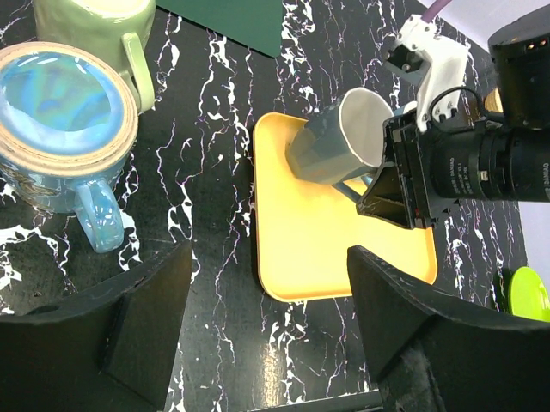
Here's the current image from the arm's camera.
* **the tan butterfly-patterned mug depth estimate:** not in view
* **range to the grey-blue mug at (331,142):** 12.6 inches
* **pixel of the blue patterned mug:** (64,112)
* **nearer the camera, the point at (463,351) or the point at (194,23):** the point at (463,351)
